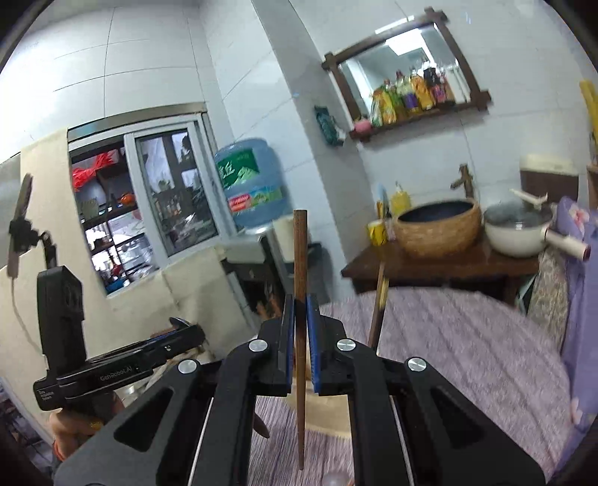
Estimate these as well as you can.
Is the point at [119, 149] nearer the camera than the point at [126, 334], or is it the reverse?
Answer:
The point at [126, 334]
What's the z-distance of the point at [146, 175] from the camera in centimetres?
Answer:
Roughly 91.0 centimeters
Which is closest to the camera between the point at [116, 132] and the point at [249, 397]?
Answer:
The point at [249, 397]
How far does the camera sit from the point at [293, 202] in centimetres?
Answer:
Roughly 107.8 centimeters
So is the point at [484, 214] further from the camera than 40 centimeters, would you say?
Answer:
Yes
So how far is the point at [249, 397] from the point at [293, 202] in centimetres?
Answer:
Roughly 104.8 centimeters
